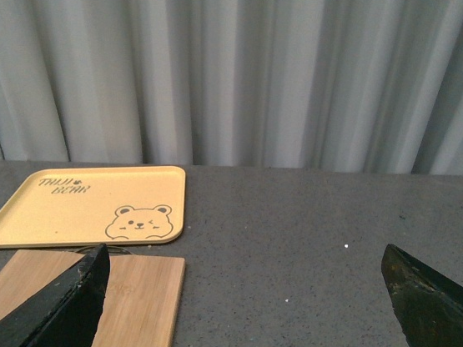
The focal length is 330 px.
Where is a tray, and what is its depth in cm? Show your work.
Pixel: (109, 205)
Edges: (1, 209), (183, 204)
Apparent size = √((183 - 1)² + (209 - 204)²) = 182 px
True size ≈ 31.8 cm
Distance from the camera = focal length · true size / apparent size = 330 · 31.8 / 182 = 57.7 cm
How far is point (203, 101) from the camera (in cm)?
70.0
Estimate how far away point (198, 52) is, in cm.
65.2
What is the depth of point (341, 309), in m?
0.402
